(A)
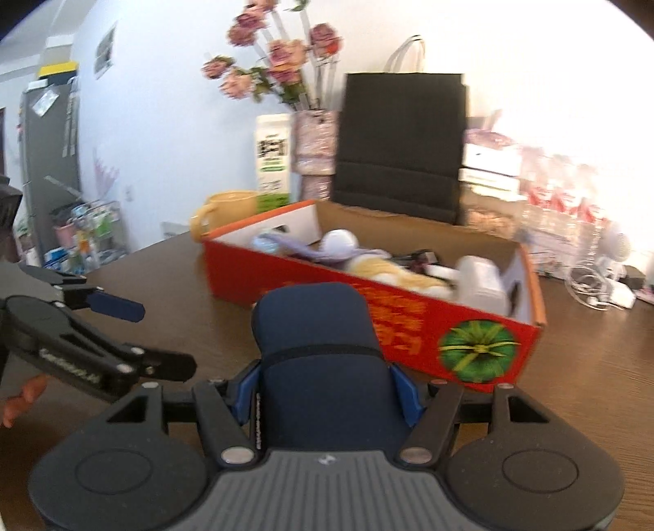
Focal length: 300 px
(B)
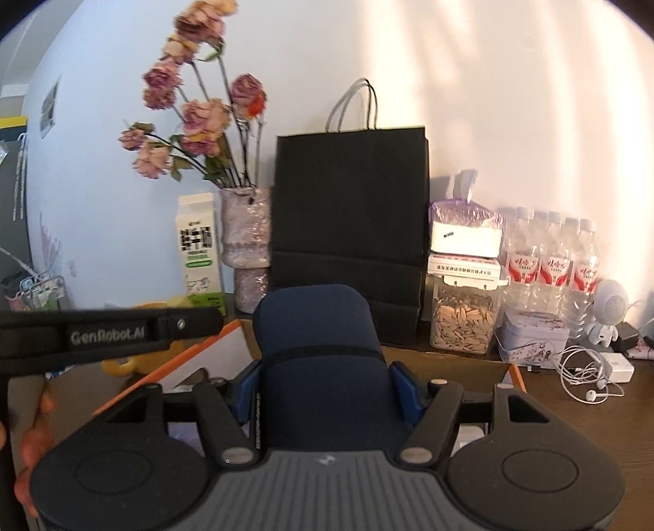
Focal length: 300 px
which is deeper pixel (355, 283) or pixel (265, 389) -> pixel (355, 283)
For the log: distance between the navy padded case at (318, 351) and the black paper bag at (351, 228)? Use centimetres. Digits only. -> 34.9
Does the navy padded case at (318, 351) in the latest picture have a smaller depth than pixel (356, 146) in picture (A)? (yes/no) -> yes
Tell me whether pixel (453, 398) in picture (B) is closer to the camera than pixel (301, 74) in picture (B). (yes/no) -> yes
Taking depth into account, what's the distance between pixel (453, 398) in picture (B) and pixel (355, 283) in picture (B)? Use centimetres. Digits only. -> 39.6
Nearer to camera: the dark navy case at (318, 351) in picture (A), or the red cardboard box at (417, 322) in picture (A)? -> dark navy case
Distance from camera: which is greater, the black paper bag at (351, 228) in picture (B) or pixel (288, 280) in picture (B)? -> pixel (288, 280) in picture (B)
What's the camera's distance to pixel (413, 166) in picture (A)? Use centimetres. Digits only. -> 51.9
